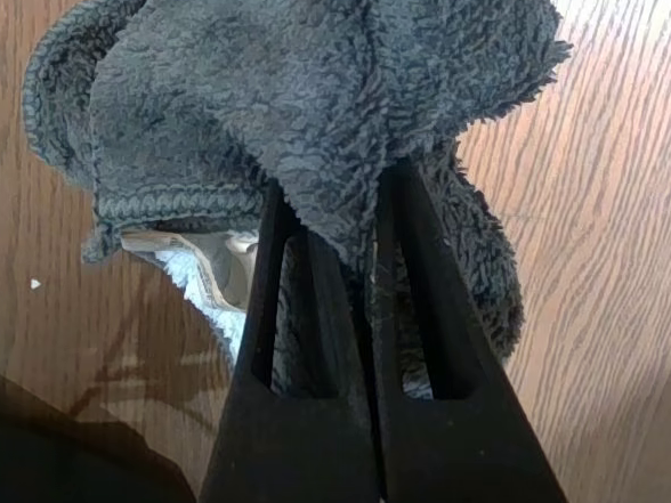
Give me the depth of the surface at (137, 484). 55.4 cm
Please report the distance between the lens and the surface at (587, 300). 55.2 cm
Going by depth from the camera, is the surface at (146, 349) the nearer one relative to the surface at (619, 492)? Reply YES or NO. YES
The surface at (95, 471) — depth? 53.6 cm
